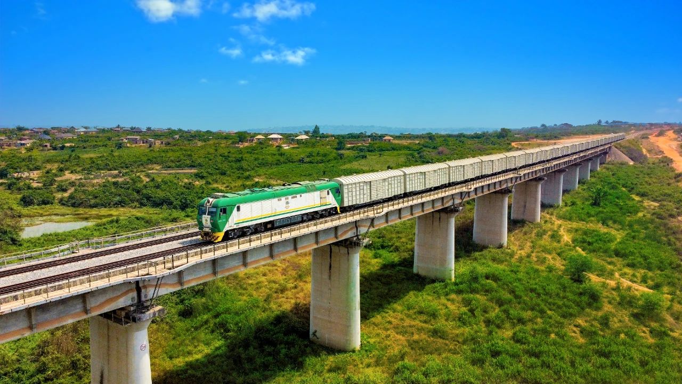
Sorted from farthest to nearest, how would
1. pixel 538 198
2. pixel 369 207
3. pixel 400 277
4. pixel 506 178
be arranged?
pixel 538 198
pixel 506 178
pixel 400 277
pixel 369 207

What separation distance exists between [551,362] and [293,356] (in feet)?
55.2

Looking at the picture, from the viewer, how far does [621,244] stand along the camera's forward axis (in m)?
52.4

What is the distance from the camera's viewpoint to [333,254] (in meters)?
30.6

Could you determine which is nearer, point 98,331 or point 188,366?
point 98,331

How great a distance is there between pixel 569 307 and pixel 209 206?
30.4 m

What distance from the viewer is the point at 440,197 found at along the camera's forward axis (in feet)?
129

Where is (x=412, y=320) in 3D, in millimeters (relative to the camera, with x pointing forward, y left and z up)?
(34375, -5712, -10333)

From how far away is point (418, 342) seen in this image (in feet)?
102

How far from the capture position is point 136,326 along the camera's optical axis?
1950 centimetres

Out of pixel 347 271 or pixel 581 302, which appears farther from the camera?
pixel 581 302

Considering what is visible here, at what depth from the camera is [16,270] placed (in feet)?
67.3

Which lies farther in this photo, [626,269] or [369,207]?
[626,269]

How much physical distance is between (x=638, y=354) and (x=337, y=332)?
20387 millimetres

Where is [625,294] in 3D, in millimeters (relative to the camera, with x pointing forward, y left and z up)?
(38594, -25629, -9248)

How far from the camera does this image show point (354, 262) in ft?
99.0

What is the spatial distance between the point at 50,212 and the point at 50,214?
3.38 ft

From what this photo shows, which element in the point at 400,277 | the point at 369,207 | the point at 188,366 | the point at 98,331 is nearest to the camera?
the point at 98,331

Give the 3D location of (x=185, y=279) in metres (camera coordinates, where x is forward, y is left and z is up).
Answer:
(21.33, 7.74, -4.37)

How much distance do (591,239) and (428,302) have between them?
29.8 metres

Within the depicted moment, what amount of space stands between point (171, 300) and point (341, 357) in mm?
16419

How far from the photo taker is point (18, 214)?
2601 inches

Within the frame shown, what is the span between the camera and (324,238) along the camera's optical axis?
28.9 m
